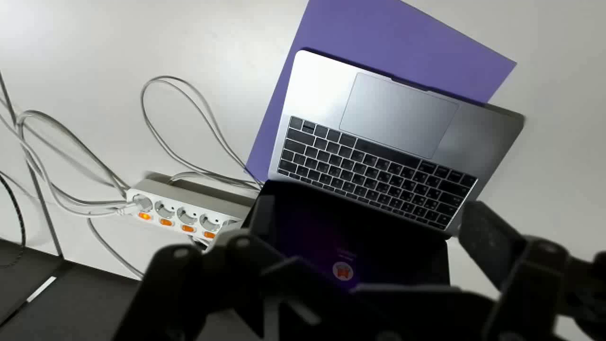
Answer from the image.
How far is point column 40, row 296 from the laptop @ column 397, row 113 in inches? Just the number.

32.9

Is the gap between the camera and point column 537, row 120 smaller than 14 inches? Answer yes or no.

no

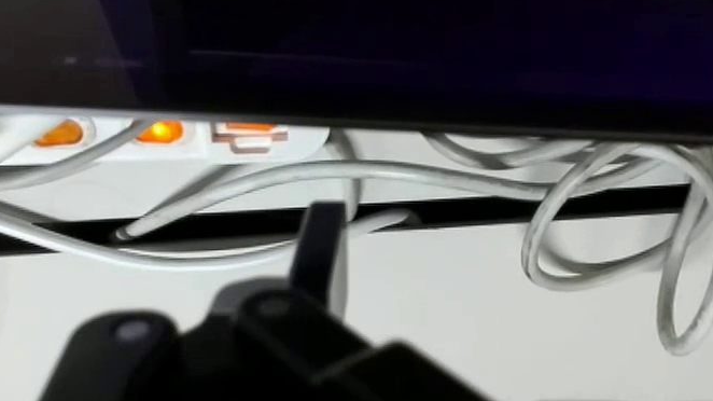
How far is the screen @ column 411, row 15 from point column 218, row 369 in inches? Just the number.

4.1

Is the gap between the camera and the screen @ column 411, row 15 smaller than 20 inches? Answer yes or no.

yes

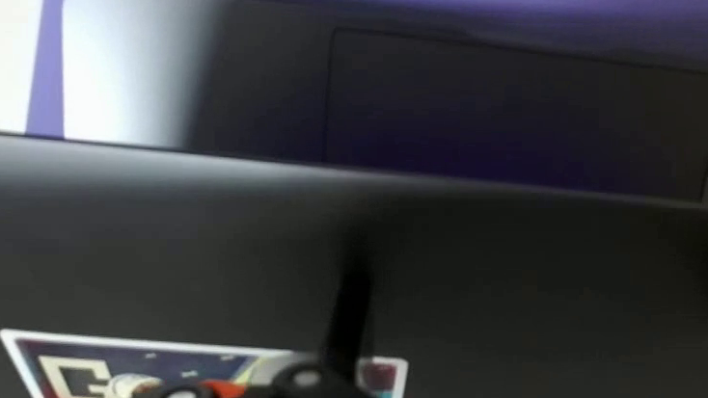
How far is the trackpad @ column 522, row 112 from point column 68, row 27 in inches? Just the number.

5.9

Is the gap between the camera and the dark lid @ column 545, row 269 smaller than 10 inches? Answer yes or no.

yes

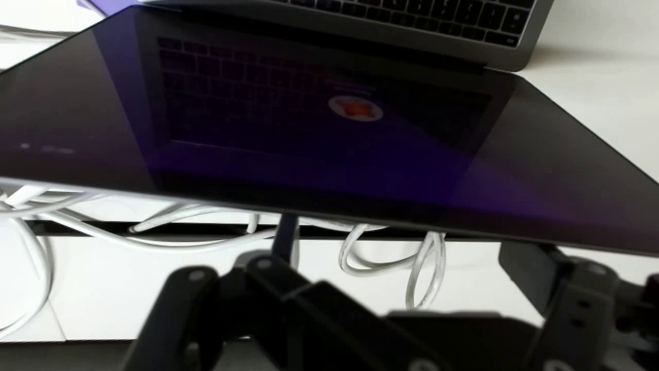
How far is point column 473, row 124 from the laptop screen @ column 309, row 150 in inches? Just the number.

4.0

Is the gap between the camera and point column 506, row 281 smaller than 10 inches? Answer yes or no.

no

